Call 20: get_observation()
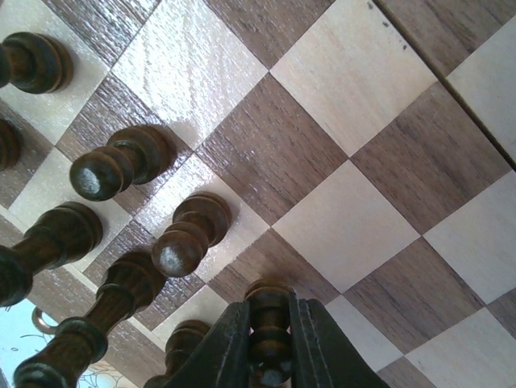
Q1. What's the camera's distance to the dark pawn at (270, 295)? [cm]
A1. about 9.6 cm

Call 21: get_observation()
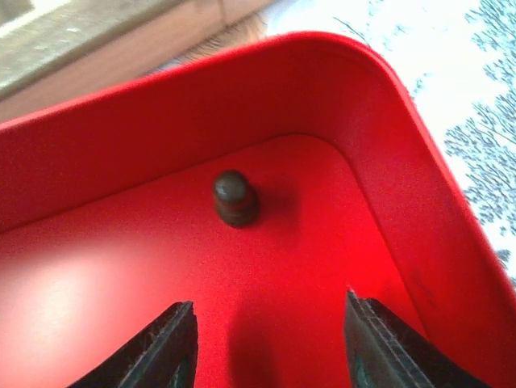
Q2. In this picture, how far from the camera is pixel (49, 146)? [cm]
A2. about 8.4 cm

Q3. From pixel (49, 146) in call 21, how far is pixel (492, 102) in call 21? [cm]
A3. about 15.4 cm

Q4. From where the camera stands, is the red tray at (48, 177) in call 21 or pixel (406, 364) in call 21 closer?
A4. pixel (406, 364) in call 21

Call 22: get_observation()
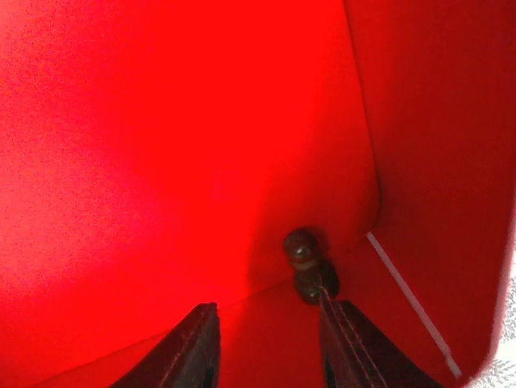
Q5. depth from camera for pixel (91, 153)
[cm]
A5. about 9.0 cm

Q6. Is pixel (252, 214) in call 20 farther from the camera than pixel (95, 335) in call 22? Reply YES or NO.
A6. NO

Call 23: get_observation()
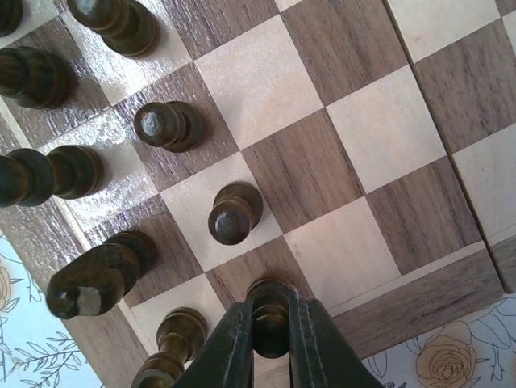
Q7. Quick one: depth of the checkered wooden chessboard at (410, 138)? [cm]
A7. about 10.7 cm

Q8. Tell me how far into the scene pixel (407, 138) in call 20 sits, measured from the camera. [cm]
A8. about 8.8 cm

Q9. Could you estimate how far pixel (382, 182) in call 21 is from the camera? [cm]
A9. about 10.1 cm

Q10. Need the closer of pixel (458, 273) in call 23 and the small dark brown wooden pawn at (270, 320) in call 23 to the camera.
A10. the small dark brown wooden pawn at (270, 320) in call 23

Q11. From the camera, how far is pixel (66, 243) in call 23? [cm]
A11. about 11.9 cm

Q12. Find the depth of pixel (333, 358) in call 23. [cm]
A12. about 6.1 cm

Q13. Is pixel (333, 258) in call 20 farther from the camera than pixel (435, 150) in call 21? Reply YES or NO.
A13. YES

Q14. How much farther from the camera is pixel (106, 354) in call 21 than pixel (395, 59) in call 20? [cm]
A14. 3.1 cm

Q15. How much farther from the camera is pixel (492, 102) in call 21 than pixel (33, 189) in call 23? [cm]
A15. 4.9 cm

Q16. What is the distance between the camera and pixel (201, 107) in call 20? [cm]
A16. about 9.3 cm

